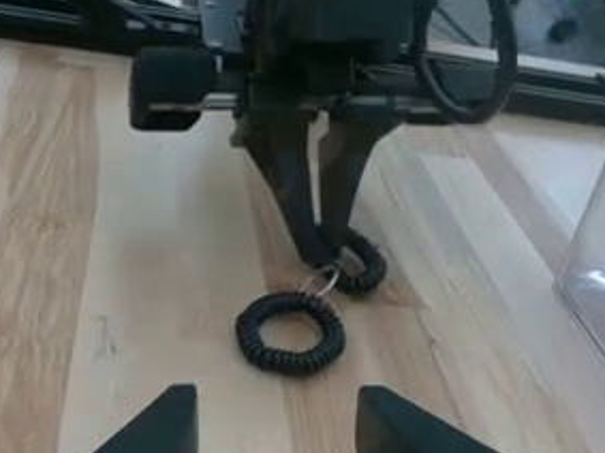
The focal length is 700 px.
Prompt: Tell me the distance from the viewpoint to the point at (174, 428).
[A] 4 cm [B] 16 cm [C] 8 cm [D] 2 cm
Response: [C] 8 cm

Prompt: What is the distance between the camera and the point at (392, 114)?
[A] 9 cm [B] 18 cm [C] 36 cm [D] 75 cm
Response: [C] 36 cm

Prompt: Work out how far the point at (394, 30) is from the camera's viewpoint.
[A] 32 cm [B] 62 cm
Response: [A] 32 cm

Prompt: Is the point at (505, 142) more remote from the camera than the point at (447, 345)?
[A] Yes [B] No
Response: [A] Yes

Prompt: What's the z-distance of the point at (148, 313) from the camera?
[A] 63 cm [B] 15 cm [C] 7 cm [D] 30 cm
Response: [D] 30 cm

